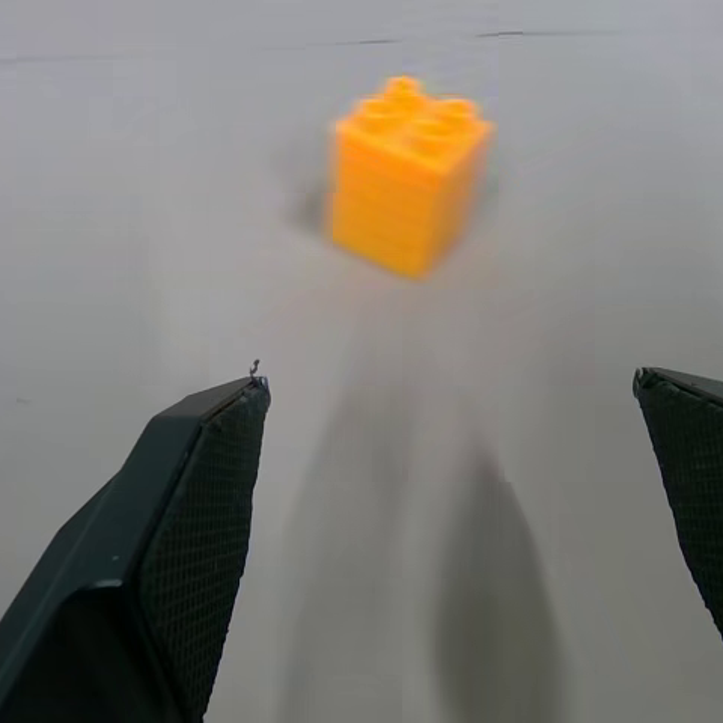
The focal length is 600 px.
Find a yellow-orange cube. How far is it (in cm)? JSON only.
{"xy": [410, 149], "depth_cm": 15.8}
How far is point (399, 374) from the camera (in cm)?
15.8
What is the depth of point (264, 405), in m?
0.100
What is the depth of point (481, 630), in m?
0.117
